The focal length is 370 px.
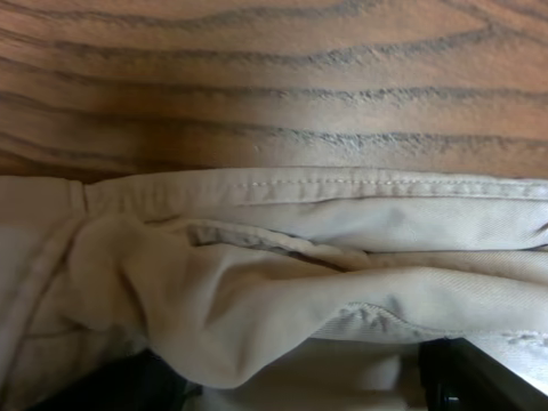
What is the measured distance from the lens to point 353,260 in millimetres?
102

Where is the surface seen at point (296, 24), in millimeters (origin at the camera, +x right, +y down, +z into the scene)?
(6, -49, 100)

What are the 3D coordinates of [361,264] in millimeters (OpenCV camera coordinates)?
(25, 17, 103)

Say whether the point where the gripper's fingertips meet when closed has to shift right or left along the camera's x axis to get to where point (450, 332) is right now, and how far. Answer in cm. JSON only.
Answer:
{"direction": "right", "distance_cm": 3.8}

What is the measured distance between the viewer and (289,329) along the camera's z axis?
0.290ft

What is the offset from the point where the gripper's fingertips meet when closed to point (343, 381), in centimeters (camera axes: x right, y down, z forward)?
(1.1, 1.4, 0.4)

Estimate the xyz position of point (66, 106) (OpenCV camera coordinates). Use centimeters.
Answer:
(-5.2, -2.5, 9.8)

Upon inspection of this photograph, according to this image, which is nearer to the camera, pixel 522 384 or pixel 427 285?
pixel 522 384

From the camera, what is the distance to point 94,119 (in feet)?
0.32

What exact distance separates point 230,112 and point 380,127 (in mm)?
43

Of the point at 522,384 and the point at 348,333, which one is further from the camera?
the point at 348,333

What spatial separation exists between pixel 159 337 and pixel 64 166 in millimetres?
50

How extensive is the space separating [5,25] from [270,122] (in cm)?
6.7

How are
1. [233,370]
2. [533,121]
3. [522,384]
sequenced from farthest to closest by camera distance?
[533,121], [233,370], [522,384]

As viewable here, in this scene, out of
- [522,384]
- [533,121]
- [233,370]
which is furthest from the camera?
[533,121]

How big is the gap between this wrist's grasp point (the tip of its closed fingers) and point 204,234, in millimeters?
37

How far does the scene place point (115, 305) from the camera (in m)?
0.09

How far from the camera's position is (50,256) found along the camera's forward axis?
0.09 m

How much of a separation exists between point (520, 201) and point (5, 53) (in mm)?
145

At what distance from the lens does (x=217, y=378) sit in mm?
87

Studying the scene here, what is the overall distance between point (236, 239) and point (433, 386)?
0.199 feet

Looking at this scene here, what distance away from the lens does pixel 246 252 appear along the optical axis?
9.9cm

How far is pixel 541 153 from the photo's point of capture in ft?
0.36

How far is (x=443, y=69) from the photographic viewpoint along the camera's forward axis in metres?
0.10

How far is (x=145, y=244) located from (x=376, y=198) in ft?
0.20
